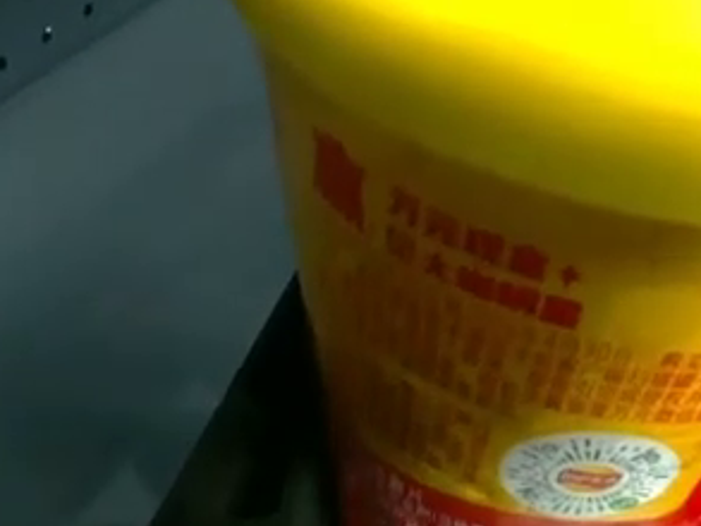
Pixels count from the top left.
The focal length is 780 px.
What's the distance to the spot at 139,5 from the camera position? Answer: 0.397 meters
What's the distance to the spot at 185,27 from the camera position? Answer: 0.383 meters
What's the distance to the spot at 65,154 from the camera position? Answer: 0.323 meters
What's the distance to the spot at 75,25 from the camera position? Answer: 0.371 meters
